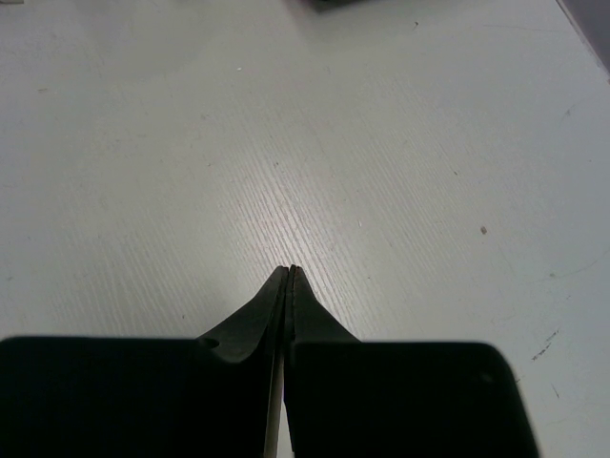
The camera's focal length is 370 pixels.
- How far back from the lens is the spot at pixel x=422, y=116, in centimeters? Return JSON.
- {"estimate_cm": 33.7}
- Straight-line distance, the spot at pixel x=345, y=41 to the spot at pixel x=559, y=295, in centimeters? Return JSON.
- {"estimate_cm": 29.6}
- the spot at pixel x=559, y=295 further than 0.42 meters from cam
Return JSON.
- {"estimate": false}
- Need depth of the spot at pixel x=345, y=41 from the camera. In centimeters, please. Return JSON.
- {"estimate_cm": 34.0}
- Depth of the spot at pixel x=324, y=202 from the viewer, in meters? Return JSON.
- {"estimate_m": 0.304}
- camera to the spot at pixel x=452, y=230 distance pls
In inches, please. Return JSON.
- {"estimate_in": 12.5}
